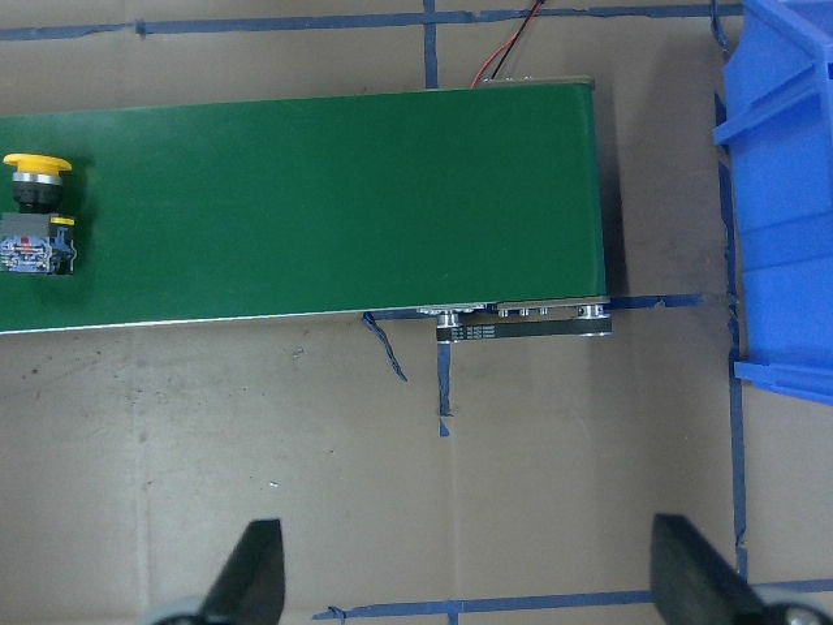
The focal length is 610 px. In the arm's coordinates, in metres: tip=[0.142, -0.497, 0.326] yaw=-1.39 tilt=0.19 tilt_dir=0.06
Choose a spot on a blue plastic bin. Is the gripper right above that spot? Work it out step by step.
Blue plastic bin: pixel (776, 130)
Where the gripper would land: (427, 414)
Offset right in the image ~ 0.247 m
Offset up in the image ~ 0.199 m
Image right, in the arm's axes = (cos(yaw), sin(yaw)) = (cos(-1.39), sin(-1.39)) = (0.180, -0.984)
Image up, in the arm's axes = (-sin(yaw), cos(yaw)) = (0.984, 0.180)
Move = offset right * image right + offset up * image up = 0.247 * (0.180, -0.984) + 0.199 * (0.984, 0.180) = (0.240, -0.207) m
New position = tip + move = (0.142, -0.497) + (0.240, -0.207) = (0.382, -0.704) m
Length of the move = sqrt(0.240**2 + (-0.207)**2) = 0.317 m
Lined up (within 0.02 m)? 0.317 >= 0.02, so no
